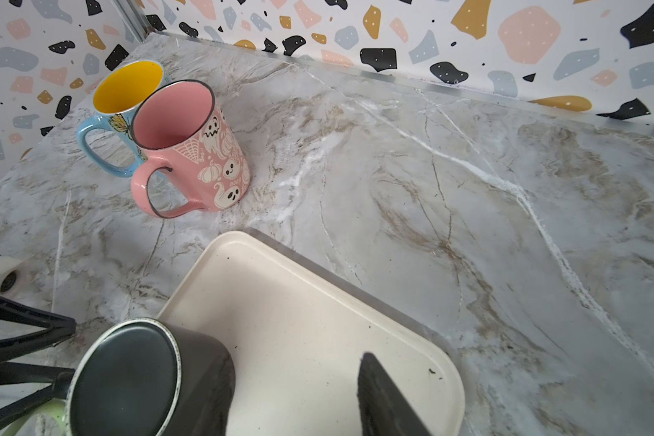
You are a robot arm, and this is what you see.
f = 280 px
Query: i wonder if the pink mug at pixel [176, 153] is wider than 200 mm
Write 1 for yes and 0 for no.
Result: 0
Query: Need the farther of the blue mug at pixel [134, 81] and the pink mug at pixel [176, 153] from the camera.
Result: blue mug
